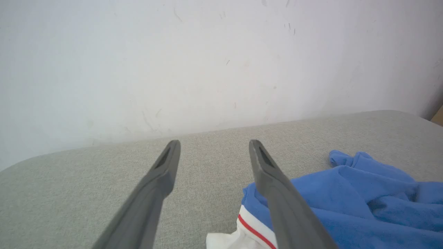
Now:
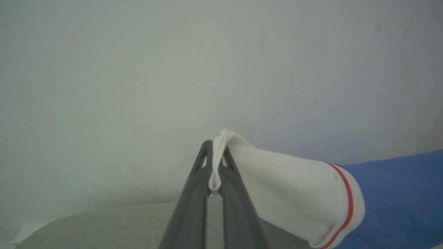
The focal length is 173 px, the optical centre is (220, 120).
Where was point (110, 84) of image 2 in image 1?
[70, 56]
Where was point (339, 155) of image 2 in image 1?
[262, 113]
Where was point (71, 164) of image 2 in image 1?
[39, 130]
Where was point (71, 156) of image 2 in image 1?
[40, 121]
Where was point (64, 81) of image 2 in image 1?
[32, 55]
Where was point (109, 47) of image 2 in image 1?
[67, 27]
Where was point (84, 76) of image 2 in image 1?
[49, 50]
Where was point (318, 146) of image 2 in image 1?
[243, 105]
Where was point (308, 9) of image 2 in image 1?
out of view
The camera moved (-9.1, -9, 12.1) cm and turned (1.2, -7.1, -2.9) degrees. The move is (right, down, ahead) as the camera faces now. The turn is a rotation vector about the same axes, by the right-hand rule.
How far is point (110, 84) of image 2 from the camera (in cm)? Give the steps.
Same point in image 1: (70, 56)
Lens distortion: too large to triangulate
Depth ≈ 30.1 cm
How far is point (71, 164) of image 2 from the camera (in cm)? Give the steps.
Same point in image 1: (39, 130)
Lens distortion: too large to triangulate
Depth ≈ 39.1 cm
